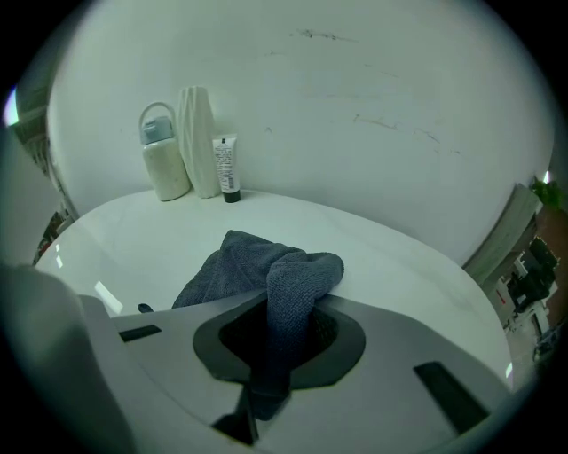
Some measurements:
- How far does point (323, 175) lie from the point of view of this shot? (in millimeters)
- 255 millimeters
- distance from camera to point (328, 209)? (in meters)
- 0.246 meters
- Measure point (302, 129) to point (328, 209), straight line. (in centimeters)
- 15.7 centimeters
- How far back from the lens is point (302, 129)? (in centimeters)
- 21.0 centimeters
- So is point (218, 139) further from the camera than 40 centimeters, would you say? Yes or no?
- no
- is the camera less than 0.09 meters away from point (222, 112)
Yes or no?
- no
